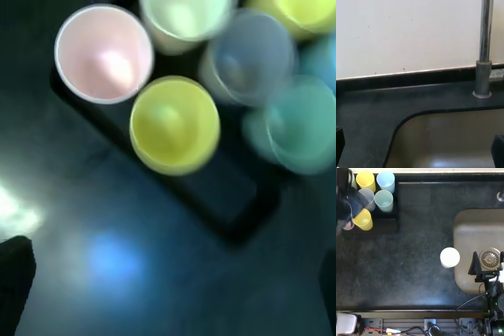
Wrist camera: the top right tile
(1) The faucet at x=484, y=46 closer than 74 cm to the fingertips?
A. Yes B. No
Solution: A
